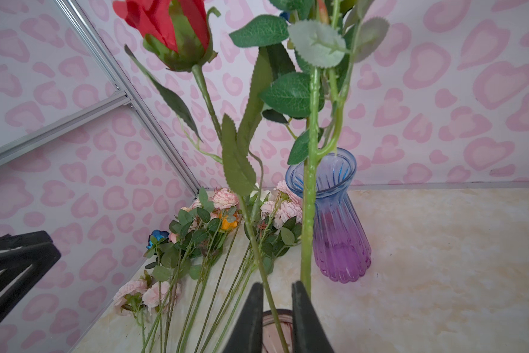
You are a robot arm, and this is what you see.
In the image, should the purple-blue vase @ (x=341, y=243) move up or down to reach the green stem @ (x=282, y=339)?

down

Is the tool center point of the end effector to the right of the purple-blue vase @ (x=341, y=243)? Return a boolean.

false

i need to know: does the purple-blue vase @ (x=341, y=243) go farther from the camera or closer to the camera when it's moved to the green stem @ (x=282, y=339)?

closer

